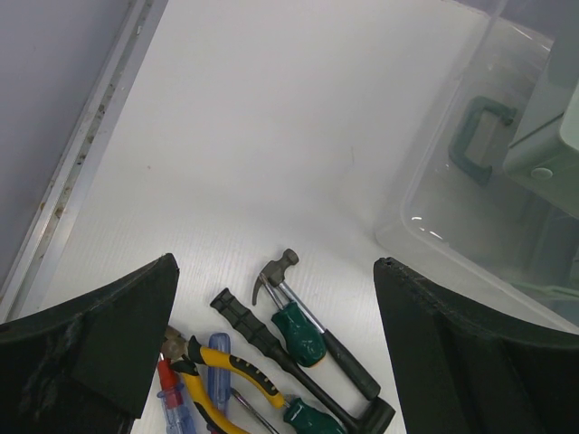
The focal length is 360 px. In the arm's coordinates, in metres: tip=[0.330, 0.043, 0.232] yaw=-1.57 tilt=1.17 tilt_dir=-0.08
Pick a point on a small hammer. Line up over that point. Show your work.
Small hammer: at (350, 363)
Spot straight below the gripper: (245, 301)
Error right in the image ≈ 0.102 m
Error up in the image ≈ -0.060 m
Image right, in the arm's axes = (cos(yaw), sin(yaw)) = (cos(-1.57), sin(-1.57)) = (0.001, -1.000)
Image up, in the arm's axes = (-sin(yaw), cos(yaw)) = (1.000, 0.001)
Move = error right * image right + error up * image up = 0.102 * (0.001, -1.000) + (-0.060) * (1.000, 0.001) = (-0.060, -0.102) m
Target = tip + move = (0.330, 0.043) + (-0.060, -0.102) = (0.270, -0.059) m
Distance to move = sqrt((-0.060)^2 + (-0.102)^2) = 0.118 m
Lined up to begin with (within 0.02 m)? 0.118 >= 0.02, so no
